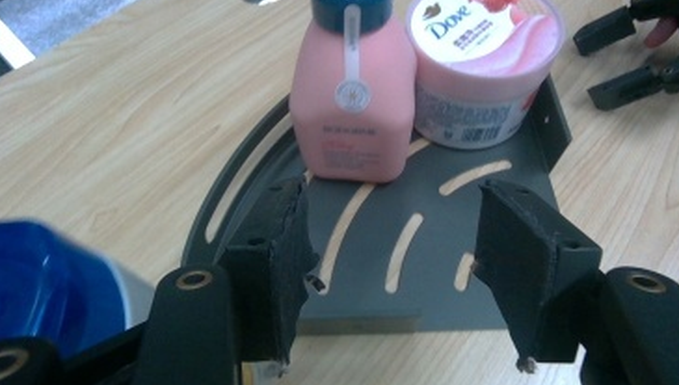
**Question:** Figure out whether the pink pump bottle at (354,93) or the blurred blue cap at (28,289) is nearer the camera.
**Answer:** The blurred blue cap

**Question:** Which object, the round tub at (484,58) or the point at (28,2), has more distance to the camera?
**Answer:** The point at (28,2)

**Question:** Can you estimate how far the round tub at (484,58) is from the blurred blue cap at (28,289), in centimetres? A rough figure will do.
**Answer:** 23 cm

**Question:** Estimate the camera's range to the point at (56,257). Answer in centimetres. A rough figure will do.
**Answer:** 8 cm

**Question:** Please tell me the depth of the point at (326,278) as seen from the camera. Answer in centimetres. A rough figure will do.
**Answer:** 25 cm

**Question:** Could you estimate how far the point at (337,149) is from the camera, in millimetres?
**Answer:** 240 mm

